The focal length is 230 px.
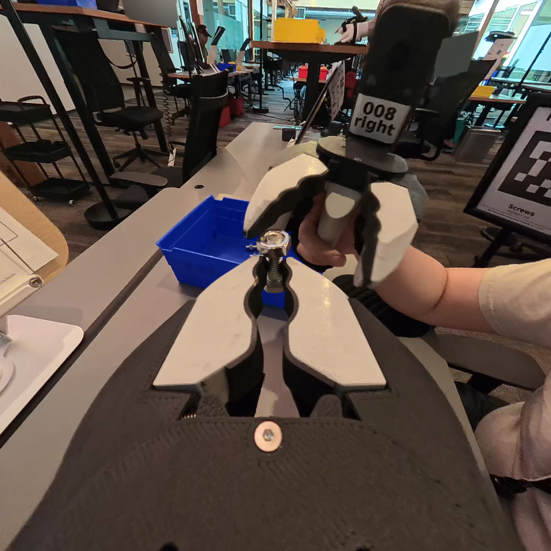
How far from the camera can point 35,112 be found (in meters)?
1.622

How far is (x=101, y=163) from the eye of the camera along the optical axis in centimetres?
214.1

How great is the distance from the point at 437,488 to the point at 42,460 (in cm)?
41.1

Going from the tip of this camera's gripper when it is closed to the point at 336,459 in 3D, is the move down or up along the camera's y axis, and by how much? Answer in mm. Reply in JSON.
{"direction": "down", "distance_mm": 46}

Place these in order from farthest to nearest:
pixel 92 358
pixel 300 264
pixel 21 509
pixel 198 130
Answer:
pixel 198 130 → pixel 92 358 → pixel 21 509 → pixel 300 264

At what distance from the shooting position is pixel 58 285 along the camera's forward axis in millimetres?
456

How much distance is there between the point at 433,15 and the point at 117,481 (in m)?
0.231

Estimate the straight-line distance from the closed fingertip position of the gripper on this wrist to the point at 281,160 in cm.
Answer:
7.3

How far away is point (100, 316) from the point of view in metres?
0.411

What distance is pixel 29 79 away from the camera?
142.19 inches

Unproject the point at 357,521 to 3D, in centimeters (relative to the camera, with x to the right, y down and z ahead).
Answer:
(1.4, 4.2, 3.9)

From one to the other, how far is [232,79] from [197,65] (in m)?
1.834

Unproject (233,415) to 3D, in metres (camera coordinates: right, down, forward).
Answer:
(-0.057, 0.187, 0.310)

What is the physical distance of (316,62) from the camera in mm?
1504

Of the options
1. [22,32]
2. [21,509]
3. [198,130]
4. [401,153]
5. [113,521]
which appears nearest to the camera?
[113,521]

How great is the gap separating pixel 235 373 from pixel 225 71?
1497 millimetres

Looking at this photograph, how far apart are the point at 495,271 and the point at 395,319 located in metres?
0.154

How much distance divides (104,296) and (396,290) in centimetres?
52.3

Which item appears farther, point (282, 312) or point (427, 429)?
point (282, 312)

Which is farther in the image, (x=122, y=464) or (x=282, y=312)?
(x=282, y=312)

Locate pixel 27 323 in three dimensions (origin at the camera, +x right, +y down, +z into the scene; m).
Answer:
(-0.415, 0.081, 0.387)

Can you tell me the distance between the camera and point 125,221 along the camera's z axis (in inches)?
24.87

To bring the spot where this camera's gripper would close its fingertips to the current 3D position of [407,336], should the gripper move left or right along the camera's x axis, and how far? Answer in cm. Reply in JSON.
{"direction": "right", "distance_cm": 23.3}

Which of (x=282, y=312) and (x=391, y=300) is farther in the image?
(x=282, y=312)

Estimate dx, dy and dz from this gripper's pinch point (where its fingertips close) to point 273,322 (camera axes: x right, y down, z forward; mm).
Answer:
(-4, 94, 277)

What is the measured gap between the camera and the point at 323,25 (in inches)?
188.32

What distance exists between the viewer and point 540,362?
45.52 inches
